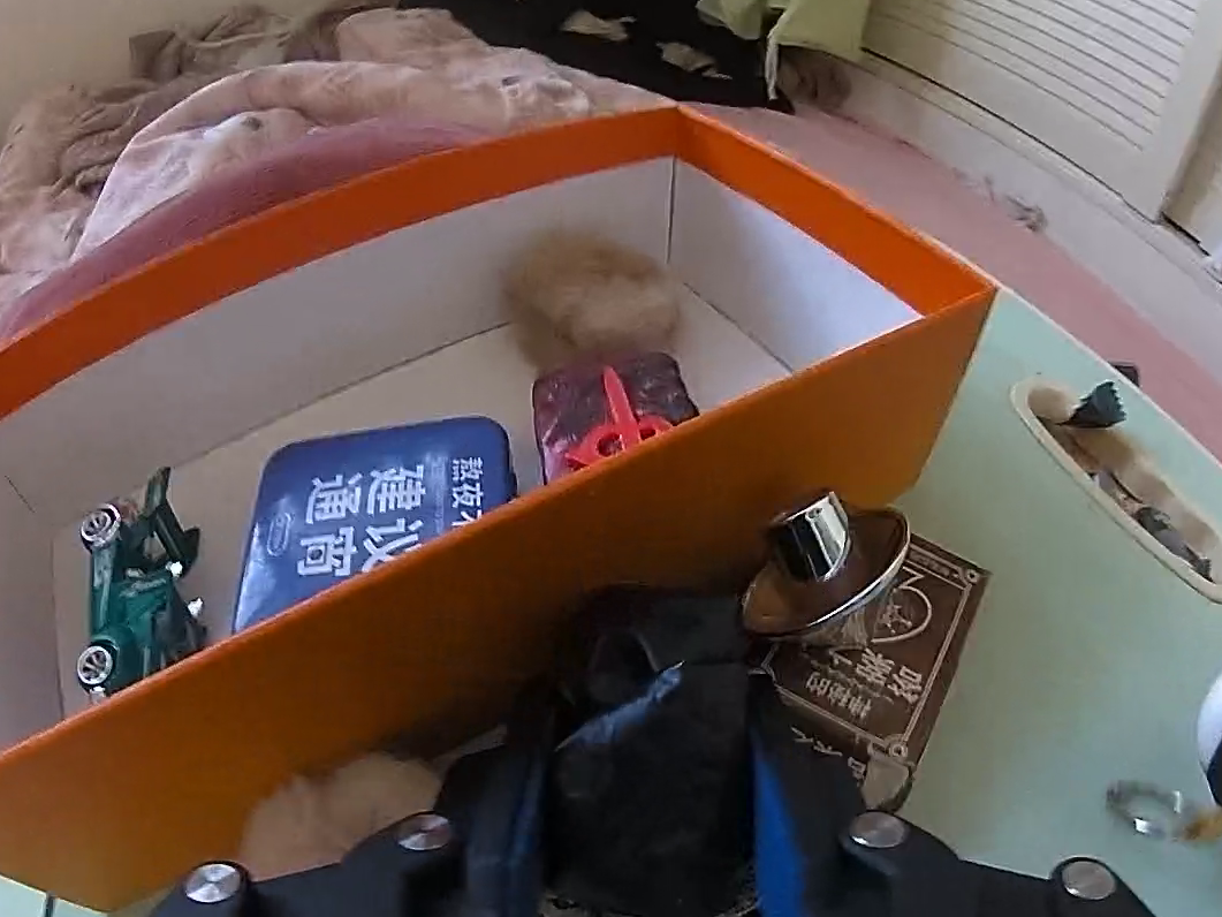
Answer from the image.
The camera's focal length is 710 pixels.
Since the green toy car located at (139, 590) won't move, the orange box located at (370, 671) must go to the left in the image to meet it.
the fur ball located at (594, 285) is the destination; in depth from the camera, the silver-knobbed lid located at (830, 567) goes farther
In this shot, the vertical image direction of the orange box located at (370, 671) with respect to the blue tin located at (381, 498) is down.
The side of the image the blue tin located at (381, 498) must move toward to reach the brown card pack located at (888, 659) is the right.
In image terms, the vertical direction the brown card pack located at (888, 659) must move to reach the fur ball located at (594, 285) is up.
